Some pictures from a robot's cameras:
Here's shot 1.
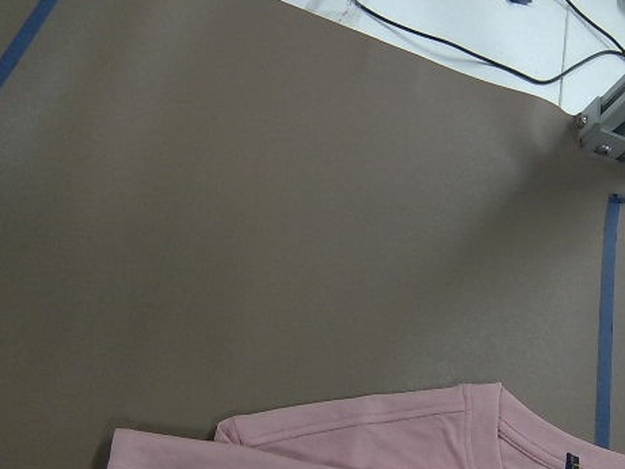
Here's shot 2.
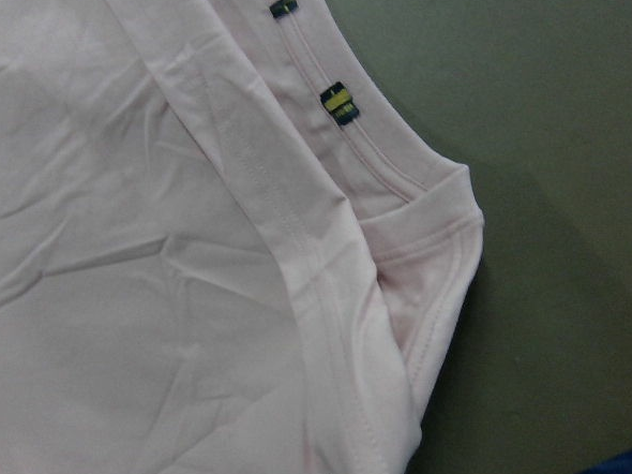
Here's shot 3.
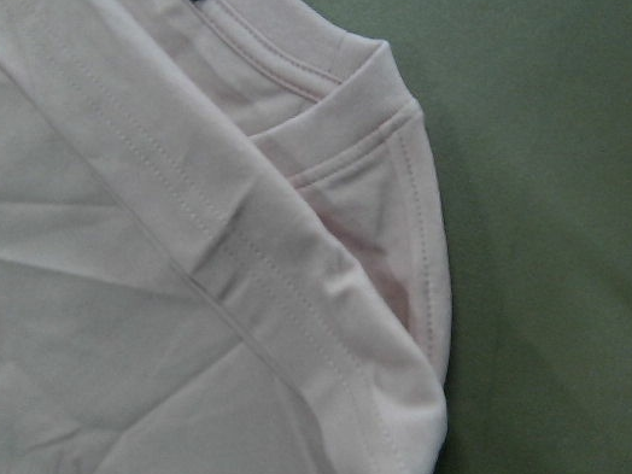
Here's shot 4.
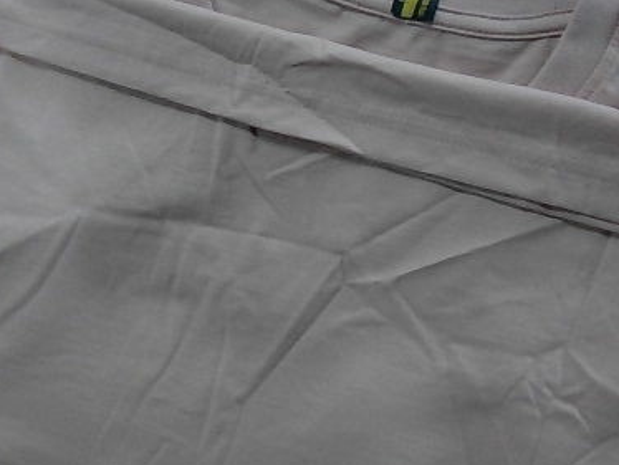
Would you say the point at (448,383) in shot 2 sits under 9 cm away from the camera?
no
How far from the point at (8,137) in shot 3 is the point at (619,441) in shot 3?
Best guess: 20.3 cm.
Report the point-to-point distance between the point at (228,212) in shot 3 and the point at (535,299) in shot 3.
I get 9.4 cm.
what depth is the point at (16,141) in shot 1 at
Depth: 35.7 cm.
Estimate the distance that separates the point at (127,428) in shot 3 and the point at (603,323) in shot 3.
It comes to 14.4 cm.
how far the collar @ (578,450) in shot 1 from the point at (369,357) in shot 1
roughly 13.3 cm
